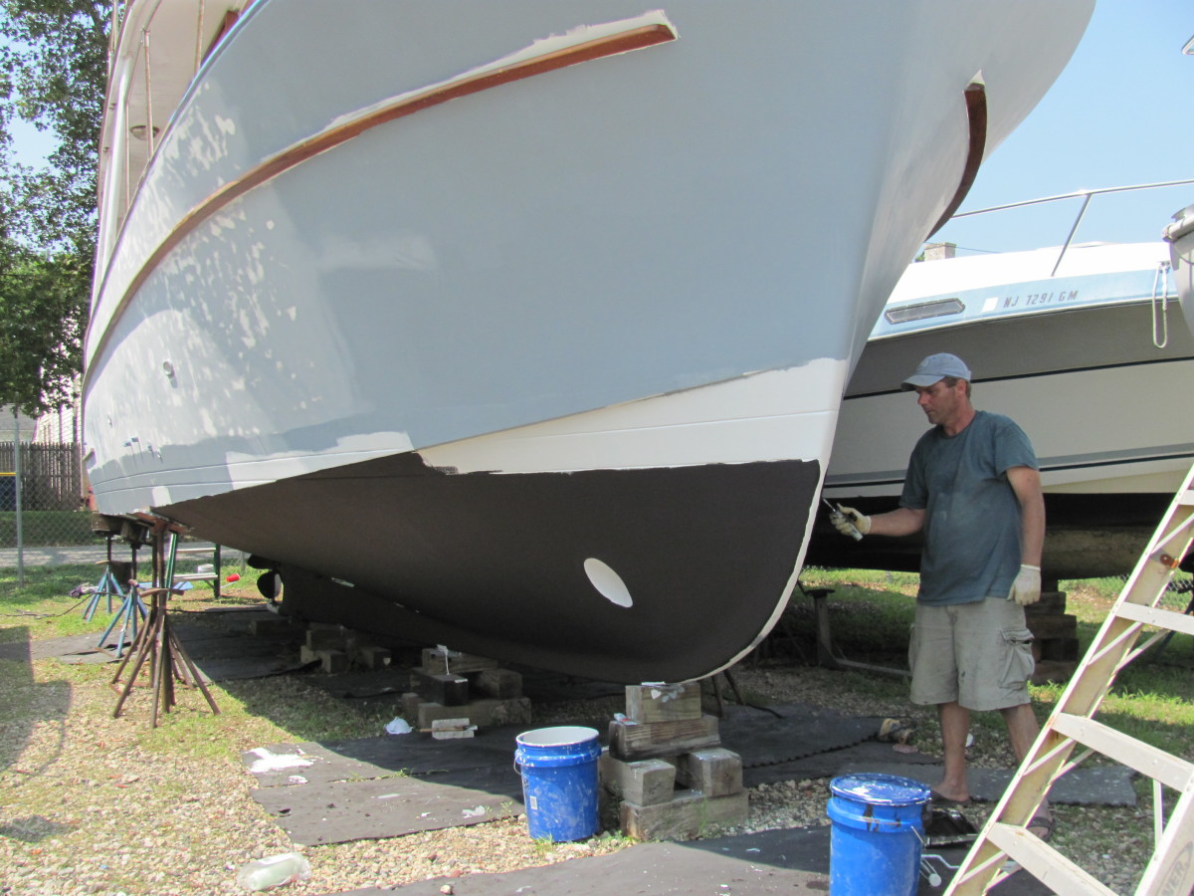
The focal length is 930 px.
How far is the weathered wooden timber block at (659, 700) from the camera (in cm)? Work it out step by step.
Endpoints: (625, 703), (701, 701)
Real size: about 25.3 cm
Apparent size = sqrt((701 - 625)^2 + (703 - 701)^2) = 76 px
Depth = focal length * real size / apparent size = 930 * 25.3 / 76 = 309.6 cm
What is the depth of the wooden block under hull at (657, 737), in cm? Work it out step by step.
Endpoints: (608, 741), (719, 735)
Real size: about 36.4 cm
Apparent size = sqrt((719 - 608)^2 + (741 - 735)^2) = 111 px
Depth = focal length * real size / apparent size = 930 * 36.4 / 111 = 305.0 cm
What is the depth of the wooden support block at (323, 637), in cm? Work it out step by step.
Endpoints: (305, 638), (346, 638)
Real size: about 24.7 cm
Apparent size = 346 - 305 = 41 px
Depth = focal length * real size / apparent size = 930 * 24.7 / 41 = 560.3 cm
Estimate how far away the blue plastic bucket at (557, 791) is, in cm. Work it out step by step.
Endpoints: (559, 726), (558, 842)
Real size: about 34.9 cm
Apparent size = sqrt((559 - 558)^2 + (842 - 726)^2) = 116 px
Depth = focal length * real size / apparent size = 930 * 34.9 / 116 = 279.8 cm
